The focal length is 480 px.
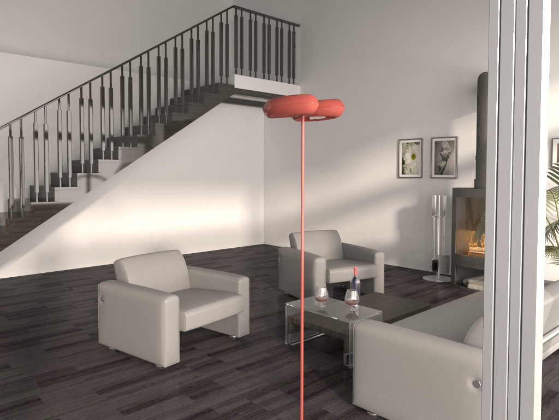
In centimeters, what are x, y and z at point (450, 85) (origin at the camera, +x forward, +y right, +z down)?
(670, 236, -146)

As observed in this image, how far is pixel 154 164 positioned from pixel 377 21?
4.23 metres

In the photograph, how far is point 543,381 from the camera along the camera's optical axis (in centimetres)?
331

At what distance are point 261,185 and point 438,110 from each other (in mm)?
3918

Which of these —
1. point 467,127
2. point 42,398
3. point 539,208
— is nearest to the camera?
point 539,208

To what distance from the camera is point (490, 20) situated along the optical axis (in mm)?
1441

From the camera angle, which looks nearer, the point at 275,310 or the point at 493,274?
the point at 493,274

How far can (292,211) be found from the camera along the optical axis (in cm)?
903

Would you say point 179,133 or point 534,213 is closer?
point 534,213

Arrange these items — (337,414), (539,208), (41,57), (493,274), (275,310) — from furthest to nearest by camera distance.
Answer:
1. (41,57)
2. (275,310)
3. (337,414)
4. (493,274)
5. (539,208)

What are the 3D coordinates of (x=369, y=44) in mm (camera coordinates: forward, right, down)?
(7669, 1424, -2330)

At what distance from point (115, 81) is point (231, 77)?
1.80m

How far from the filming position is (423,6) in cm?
696

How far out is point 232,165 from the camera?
9.07 metres

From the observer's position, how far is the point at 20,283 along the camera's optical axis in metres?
6.18

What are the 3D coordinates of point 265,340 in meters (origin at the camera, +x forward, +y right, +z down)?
(4.10, -0.12, 1.27)

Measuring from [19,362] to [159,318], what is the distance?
1.17m

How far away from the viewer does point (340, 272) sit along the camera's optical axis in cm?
512

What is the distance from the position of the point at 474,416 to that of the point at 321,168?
6.31 meters

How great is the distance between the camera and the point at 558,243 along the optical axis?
188 inches

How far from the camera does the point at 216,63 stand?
32.7 ft

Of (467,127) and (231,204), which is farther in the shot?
(231,204)

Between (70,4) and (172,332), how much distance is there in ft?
21.7
